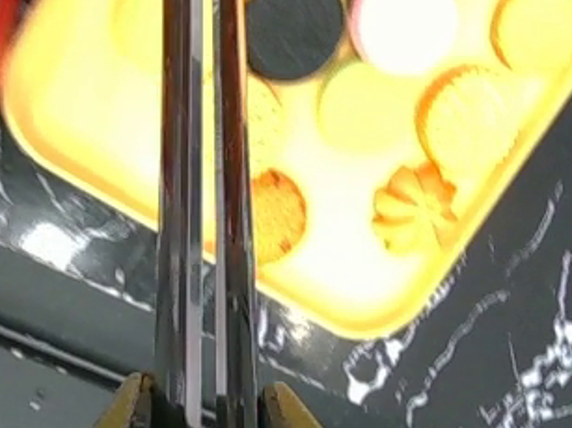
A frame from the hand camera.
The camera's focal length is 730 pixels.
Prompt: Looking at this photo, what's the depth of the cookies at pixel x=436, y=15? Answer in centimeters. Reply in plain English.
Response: The distance between the lens and the cookies at pixel x=436, y=15 is 32.6 cm.

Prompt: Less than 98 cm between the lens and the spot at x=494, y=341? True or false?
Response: true

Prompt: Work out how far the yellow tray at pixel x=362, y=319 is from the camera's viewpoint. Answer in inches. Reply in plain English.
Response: From the lens, the yellow tray at pixel x=362, y=319 is about 14.4 in away.

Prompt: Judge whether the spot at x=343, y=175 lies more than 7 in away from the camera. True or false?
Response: true

